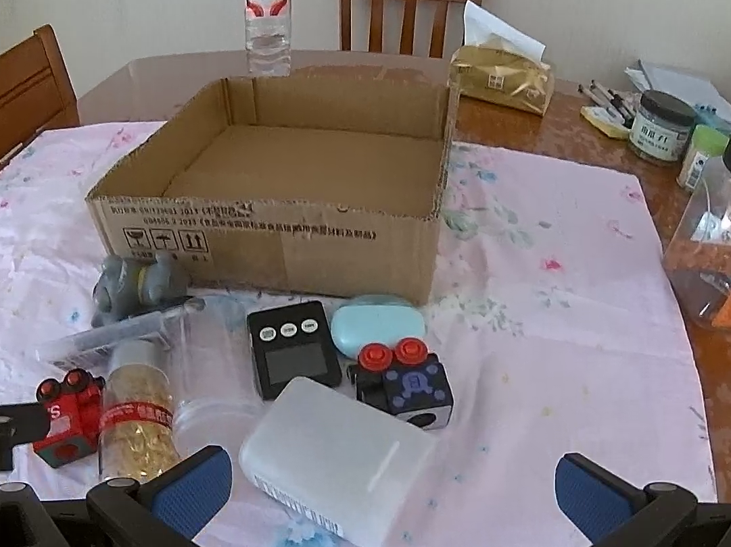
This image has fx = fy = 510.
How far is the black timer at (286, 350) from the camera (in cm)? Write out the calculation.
True size ≈ 5.0 cm
Endpoints: (254, 357), (332, 341)
Size in the image = √((332 - 254)² + (357 - 341)²) = 80 px
Distance from the camera = focal length · true size / size in the image = 510 · 5.0 / 80 = 31.9 cm
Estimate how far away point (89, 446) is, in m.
0.25
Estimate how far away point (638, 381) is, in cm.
31.5
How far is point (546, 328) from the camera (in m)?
0.34
